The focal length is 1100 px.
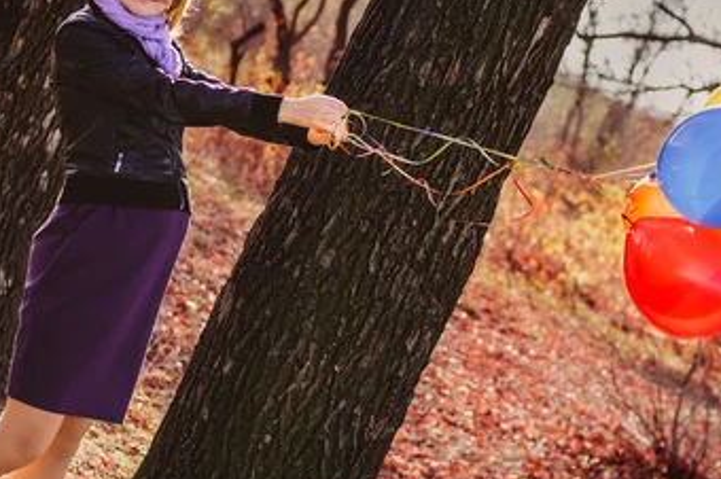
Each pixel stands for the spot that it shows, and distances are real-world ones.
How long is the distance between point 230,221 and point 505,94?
8.02 m

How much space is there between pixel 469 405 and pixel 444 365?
2.67ft

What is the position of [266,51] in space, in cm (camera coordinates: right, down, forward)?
(-145, -289, 1713)

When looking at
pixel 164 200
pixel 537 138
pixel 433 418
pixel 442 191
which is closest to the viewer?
pixel 164 200

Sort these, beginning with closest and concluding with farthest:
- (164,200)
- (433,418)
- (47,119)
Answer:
(164,200)
(47,119)
(433,418)

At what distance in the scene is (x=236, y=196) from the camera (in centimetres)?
1252

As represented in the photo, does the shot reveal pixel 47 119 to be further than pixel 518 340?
No

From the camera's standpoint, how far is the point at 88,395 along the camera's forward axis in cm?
290

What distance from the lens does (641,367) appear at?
14044mm

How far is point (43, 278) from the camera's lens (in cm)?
290

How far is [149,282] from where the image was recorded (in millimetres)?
2969

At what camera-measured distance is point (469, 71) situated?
344 centimetres

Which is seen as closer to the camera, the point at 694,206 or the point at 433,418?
the point at 694,206

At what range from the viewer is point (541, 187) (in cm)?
1925

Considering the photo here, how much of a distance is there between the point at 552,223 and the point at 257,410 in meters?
15.0

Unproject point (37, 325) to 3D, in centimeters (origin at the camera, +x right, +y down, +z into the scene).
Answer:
(-84, 22, 288)

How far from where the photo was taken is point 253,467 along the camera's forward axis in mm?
3573

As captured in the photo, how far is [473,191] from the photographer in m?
3.55

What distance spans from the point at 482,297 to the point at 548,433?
3937 mm

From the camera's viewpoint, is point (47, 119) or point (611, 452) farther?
point (611, 452)

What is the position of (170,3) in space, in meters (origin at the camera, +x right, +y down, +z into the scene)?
(-0.53, -0.66, 3.09)

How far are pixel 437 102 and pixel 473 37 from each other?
23 cm

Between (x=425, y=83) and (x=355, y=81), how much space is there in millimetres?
236
